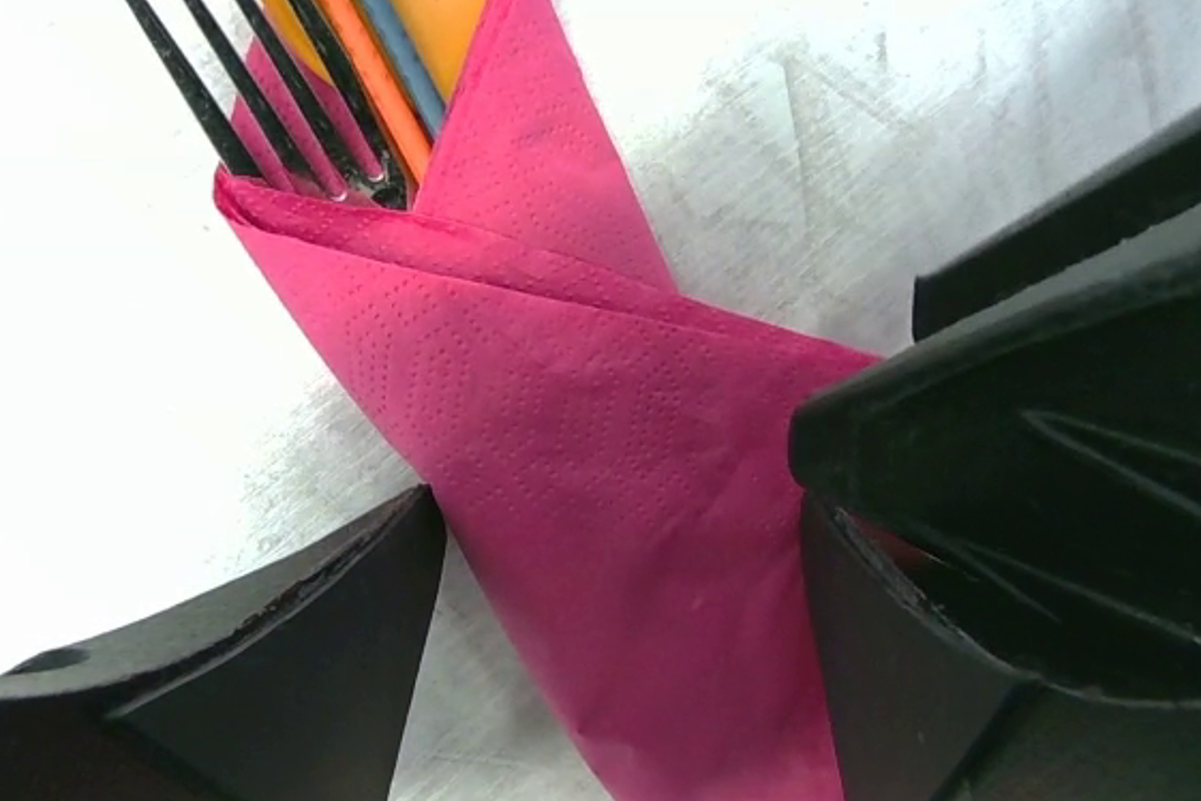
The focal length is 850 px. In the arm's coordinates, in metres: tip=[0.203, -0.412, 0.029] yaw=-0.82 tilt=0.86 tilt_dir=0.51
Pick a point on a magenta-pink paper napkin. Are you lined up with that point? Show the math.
Magenta-pink paper napkin: at (591, 418)
Going straight down, the gripper lands at: (622, 502)
Offset right in the image ≈ -0.006 m
Offset up in the image ≈ 0.015 m
Image right, in the arm's axes = (cos(yaw), sin(yaw)) = (cos(-0.82), sin(-0.82)) = (0.682, -0.731)
Image up, in the arm's axes = (-sin(yaw), cos(yaw)) = (0.731, 0.682)
Move = offset right × image right + offset up × image up = -0.006 × (0.682, -0.731) + 0.015 × (0.731, 0.682) = (0.007, 0.015) m
New position = tip + move = (0.203, -0.412) + (0.007, 0.015) = (0.210, -0.397) m
Length of the move = √(0.007² + 0.015²) = 0.017 m
Lined up (within 0.02 m)? 0.017 < 0.02, so yes
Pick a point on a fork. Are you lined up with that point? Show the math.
Fork: at (386, 187)
Going straight down, the gripper lands at: (622, 502)
Offset right in the image ≈ -0.039 m
Offset up in the image ≈ 0.053 m
Image right, in the arm's axes = (cos(yaw), sin(yaw)) = (cos(-0.82), sin(-0.82)) = (0.682, -0.731)
Image up, in the arm's axes = (-sin(yaw), cos(yaw)) = (0.731, 0.682)
Move = offset right × image right + offset up × image up = -0.039 × (0.682, -0.731) + 0.053 × (0.731, 0.682) = (0.012, 0.065) m
New position = tip + move = (0.203, -0.412) + (0.012, 0.065) = (0.215, -0.347) m
Length of the move = √(0.012² + 0.065²) = 0.066 m
Lined up (within 0.02 m)? 0.066 ≥ 0.02, so no
